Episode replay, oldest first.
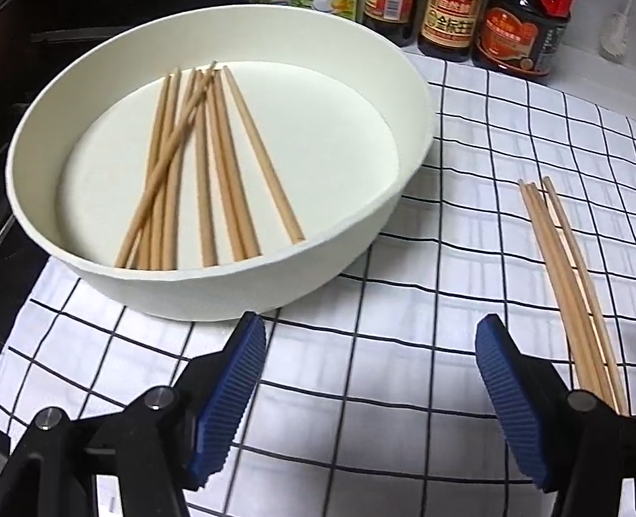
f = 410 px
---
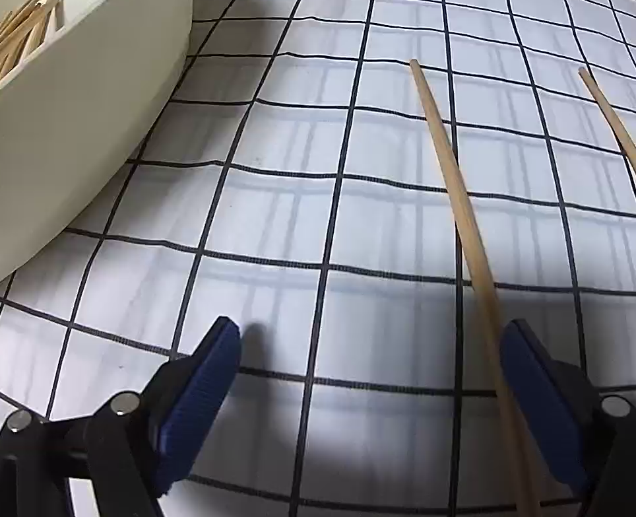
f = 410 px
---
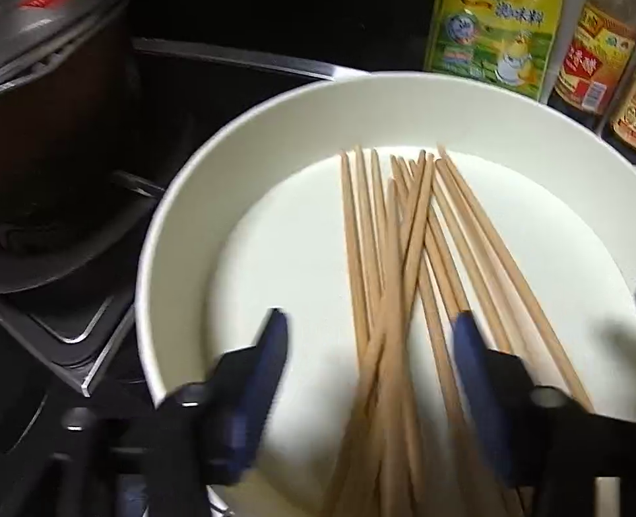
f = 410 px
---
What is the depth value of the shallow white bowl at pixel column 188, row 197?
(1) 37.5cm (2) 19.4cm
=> 2
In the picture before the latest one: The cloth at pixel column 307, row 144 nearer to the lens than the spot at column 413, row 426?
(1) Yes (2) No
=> 2
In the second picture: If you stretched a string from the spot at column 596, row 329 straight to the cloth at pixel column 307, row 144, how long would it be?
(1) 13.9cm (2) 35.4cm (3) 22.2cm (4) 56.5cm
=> 1
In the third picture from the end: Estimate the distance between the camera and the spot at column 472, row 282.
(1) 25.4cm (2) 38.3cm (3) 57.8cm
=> 1
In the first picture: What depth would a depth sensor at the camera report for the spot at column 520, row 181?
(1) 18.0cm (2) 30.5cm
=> 2
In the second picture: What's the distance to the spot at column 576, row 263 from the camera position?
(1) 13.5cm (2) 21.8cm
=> 1
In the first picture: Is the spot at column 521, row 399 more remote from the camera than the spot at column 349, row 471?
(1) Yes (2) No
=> 2
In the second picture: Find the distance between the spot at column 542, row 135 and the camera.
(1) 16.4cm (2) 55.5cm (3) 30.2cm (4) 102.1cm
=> 1
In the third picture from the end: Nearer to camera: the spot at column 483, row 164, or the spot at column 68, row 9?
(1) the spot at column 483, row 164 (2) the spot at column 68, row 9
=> 1
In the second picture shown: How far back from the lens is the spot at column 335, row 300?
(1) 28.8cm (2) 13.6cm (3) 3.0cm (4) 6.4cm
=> 2
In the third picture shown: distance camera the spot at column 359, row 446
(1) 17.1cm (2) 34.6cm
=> 1
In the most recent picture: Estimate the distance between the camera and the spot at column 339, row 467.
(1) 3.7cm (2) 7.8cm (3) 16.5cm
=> 3
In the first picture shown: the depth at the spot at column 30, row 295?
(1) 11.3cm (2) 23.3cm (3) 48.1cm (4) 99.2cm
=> 2
